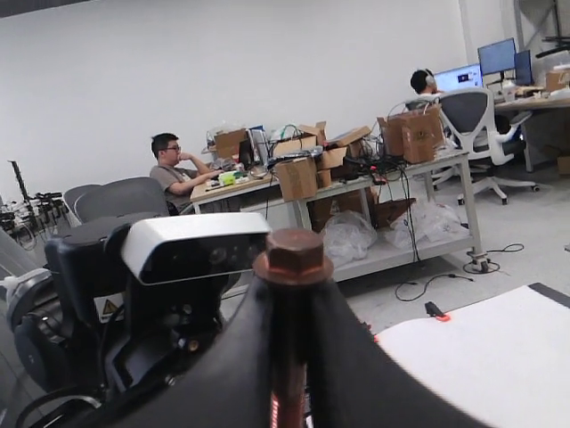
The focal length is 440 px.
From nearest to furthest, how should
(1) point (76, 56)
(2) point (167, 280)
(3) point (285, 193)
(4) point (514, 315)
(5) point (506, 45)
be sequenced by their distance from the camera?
1. (2) point (167, 280)
2. (4) point (514, 315)
3. (3) point (285, 193)
4. (1) point (76, 56)
5. (5) point (506, 45)

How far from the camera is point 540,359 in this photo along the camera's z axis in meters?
0.582

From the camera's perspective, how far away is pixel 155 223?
201mm

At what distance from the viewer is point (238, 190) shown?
2.893 metres

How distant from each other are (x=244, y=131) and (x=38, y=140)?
1.792 m

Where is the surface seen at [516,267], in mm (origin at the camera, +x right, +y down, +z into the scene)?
(1275, 413, 2461)

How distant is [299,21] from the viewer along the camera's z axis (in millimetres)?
4014

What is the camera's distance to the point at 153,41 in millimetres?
3803

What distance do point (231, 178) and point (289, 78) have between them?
1.408 metres

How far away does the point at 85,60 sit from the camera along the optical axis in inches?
147.53

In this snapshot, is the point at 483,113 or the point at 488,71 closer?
the point at 483,113

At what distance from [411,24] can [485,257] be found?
8.708 feet

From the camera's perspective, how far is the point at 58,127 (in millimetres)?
3812

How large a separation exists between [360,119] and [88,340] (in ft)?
13.813

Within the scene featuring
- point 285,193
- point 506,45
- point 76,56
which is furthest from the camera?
point 506,45

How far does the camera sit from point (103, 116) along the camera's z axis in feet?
12.626

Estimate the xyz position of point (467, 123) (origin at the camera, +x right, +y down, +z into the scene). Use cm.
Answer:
(135.9, -54.2, 334.1)

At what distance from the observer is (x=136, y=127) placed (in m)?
3.905

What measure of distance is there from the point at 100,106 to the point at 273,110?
153.5 cm

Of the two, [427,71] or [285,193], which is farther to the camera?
[427,71]

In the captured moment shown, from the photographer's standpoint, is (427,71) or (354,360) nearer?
(354,360)

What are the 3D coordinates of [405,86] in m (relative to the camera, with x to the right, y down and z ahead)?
(1.162, -1.074, 4.358)

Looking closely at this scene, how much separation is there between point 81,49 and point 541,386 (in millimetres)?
4082
